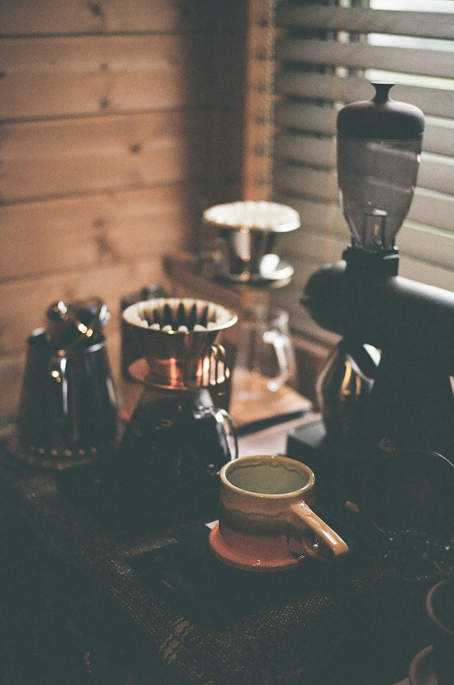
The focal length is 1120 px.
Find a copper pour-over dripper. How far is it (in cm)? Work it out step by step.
Pixel: (177, 341)
Endpoints: (137, 349), (235, 322)
Apparent size = sqrt((235 - 137)^2 + (349 - 322)^2) = 102 px
Actual size ≈ 11.0 cm
Depth = focal length * actual size / apparent size = 1120 * 11.0 / 102 = 120.8 cm
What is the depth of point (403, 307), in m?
1.14
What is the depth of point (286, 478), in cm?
116.6
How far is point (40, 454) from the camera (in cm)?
133.2
